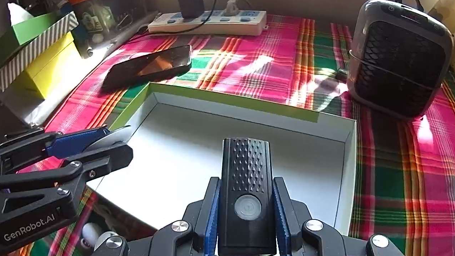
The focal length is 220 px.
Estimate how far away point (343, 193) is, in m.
0.173
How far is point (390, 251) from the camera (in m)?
0.057
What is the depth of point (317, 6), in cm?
43.6
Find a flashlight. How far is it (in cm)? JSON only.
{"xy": [247, 193], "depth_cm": 10.4}
